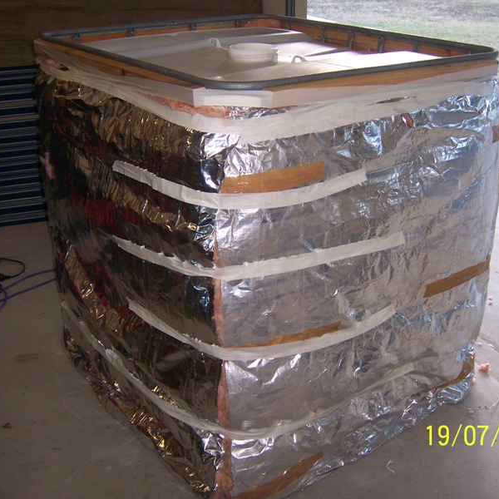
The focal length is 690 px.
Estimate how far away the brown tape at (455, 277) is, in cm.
213.6
